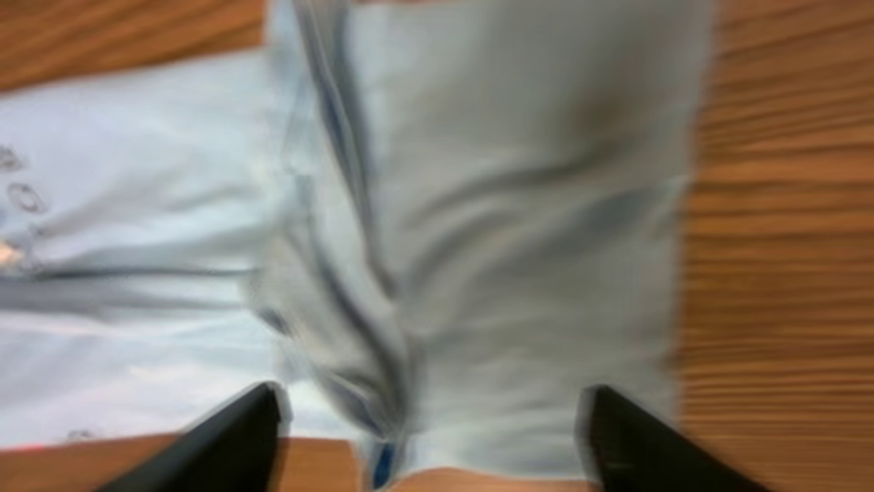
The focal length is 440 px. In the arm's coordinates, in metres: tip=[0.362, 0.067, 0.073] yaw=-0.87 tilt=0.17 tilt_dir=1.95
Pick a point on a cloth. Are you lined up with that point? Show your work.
Cloth: pixel (466, 284)
Spot straight below the gripper: (467, 259)
Gap right in the image ≈ 0.000 m
Gap up in the image ≈ -0.011 m
Image right, in the arm's axes = (cos(yaw), sin(yaw)) = (cos(-0.87), sin(-0.87)) = (0.645, -0.764)
Image up, in the arm's axes = (-sin(yaw), cos(yaw)) = (0.764, 0.645)
Move = gap right × image right + gap up × image up = 0.000 × (0.645, -0.764) + (-0.011) × (0.764, 0.645) = (-0.008, -0.007) m
Goal = tip + move = (0.362, 0.067) + (-0.008, -0.007) = (0.354, 0.060) m
Distance to move = √((-0.008)² + (-0.007)²) = 0.011 m
Lined up (within 0.02 m)? 0.011 < 0.02, so yes
